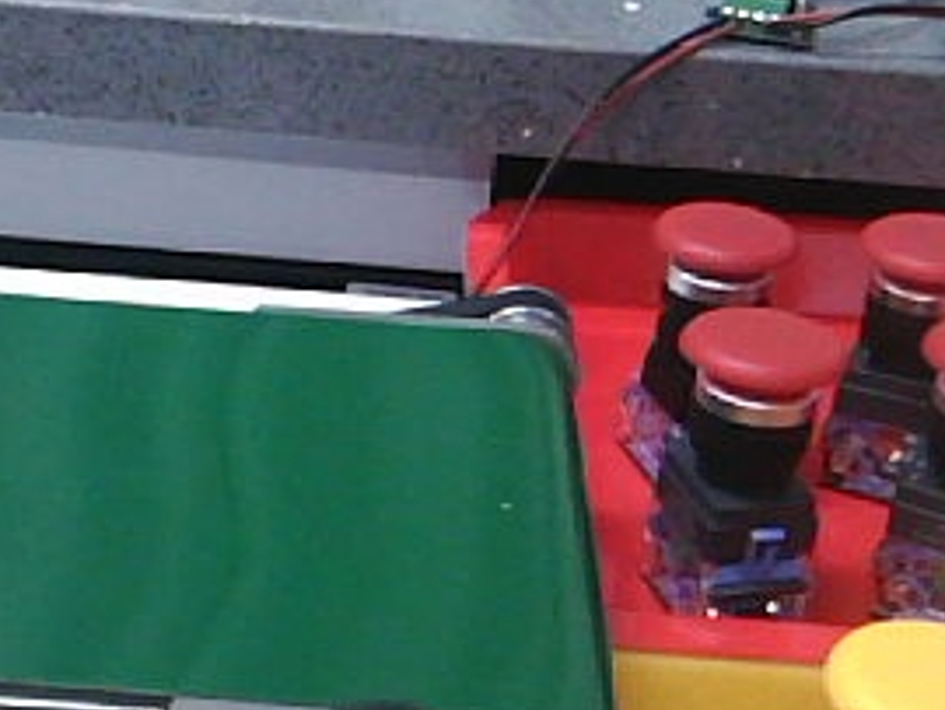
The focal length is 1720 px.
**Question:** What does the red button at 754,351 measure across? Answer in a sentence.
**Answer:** Edge to edge, the red button at 754,351 spans 37 millimeters.

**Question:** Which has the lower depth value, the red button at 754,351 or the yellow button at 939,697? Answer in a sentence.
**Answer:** Depth-wise, of the red button at 754,351 and the yellow button at 939,697, the nearer is the yellow button.

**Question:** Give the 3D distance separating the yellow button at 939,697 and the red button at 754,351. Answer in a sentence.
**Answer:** The 3D distance between the yellow button at 939,697 and the red button at 754,351 comes to 123 millimeters.

